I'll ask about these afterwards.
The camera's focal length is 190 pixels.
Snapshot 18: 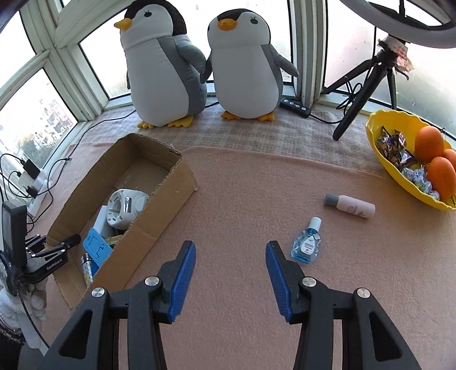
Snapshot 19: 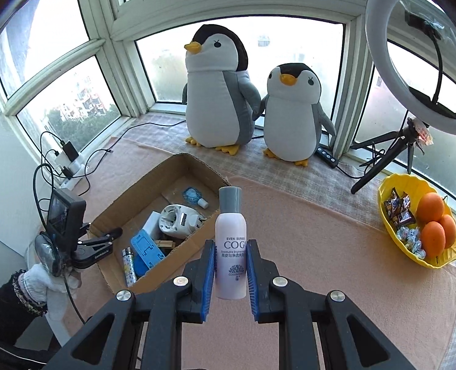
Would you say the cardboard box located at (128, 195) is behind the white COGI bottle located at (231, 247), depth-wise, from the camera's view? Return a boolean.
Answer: true
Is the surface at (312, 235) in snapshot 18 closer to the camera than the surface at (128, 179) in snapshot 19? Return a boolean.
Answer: true
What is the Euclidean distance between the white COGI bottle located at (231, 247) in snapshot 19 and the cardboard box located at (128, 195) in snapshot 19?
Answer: 309 millimetres
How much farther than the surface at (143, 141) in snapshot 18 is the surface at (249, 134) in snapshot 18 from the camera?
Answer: 44 millimetres
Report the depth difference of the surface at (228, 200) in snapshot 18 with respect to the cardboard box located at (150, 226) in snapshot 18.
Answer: 42 millimetres
